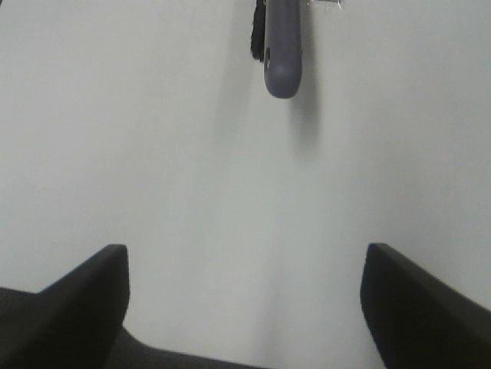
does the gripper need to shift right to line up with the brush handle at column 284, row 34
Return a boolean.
true
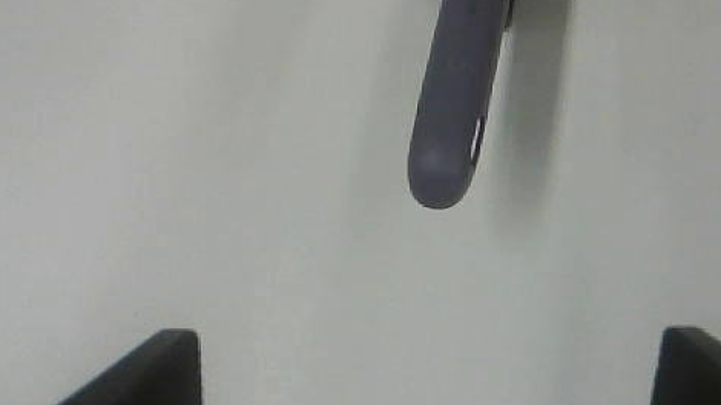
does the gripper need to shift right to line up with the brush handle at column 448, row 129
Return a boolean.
true
